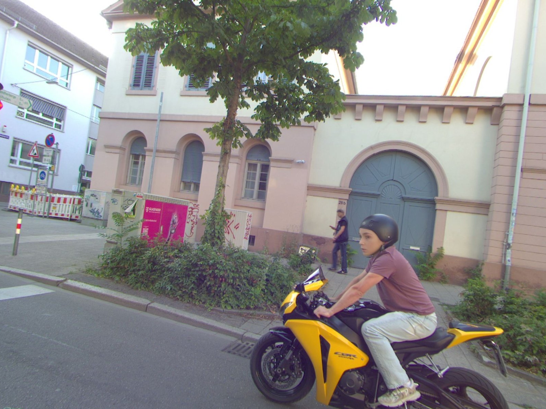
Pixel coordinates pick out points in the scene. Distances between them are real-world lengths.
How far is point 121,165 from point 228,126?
31.2ft

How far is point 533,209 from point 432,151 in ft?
10.1

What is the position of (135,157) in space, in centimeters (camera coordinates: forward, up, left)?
(1561, 210, 636)

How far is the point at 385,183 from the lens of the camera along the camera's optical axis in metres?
11.2

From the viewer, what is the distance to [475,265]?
9.97 meters

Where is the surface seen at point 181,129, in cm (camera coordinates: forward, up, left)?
(1306, 281, 353)

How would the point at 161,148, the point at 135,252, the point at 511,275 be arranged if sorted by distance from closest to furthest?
the point at 135,252 < the point at 511,275 < the point at 161,148

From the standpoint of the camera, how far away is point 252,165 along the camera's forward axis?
1285cm

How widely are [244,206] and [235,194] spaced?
1.82 ft

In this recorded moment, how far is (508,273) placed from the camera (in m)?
9.22

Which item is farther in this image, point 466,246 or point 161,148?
point 161,148

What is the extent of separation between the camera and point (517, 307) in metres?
5.96

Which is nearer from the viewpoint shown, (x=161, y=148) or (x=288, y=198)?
(x=288, y=198)

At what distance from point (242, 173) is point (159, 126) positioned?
12.9 ft

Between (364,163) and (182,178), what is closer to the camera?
(364,163)

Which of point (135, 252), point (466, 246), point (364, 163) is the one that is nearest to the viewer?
point (135, 252)

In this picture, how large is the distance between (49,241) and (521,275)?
42.1ft

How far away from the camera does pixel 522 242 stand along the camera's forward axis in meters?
9.38

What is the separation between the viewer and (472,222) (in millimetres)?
10153

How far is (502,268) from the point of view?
9382 millimetres

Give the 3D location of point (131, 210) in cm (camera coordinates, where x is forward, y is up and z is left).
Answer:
(685, -11, 289)

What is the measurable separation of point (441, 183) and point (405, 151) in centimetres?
148

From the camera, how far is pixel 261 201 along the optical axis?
12295mm
